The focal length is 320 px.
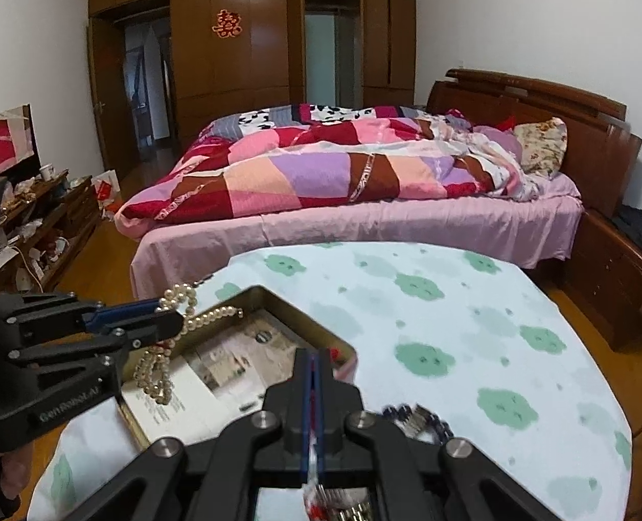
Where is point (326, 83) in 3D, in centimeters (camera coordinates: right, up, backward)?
(9.4, 229.2, -358.9)

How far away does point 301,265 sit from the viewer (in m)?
0.440

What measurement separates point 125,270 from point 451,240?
1616 millimetres

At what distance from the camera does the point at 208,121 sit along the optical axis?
290.4 cm

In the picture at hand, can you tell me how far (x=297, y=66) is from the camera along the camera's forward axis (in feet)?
8.722

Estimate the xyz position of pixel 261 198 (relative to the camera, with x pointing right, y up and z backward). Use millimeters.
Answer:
(-175, 185, -913)

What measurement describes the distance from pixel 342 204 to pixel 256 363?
745mm

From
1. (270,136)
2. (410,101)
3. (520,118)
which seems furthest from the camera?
(410,101)

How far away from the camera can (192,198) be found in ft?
2.907

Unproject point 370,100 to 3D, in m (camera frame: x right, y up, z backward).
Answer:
(0.547, 1.731, -3.050)

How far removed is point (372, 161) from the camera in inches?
40.91

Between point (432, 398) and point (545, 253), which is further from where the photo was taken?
point (545, 253)

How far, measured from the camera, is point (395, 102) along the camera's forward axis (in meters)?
3.162

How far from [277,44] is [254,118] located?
1.540 meters

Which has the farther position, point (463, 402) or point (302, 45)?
point (302, 45)

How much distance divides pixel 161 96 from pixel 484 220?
4.865 meters

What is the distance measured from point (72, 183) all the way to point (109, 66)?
1965 mm

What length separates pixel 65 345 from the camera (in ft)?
0.360

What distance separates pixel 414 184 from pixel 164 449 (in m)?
1.090

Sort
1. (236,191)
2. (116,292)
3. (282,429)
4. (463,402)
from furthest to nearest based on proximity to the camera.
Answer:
(116,292) → (236,191) → (463,402) → (282,429)

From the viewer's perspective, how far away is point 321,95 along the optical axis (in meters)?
3.655

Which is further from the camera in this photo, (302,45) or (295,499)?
(302,45)

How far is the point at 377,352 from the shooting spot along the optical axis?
31.7cm
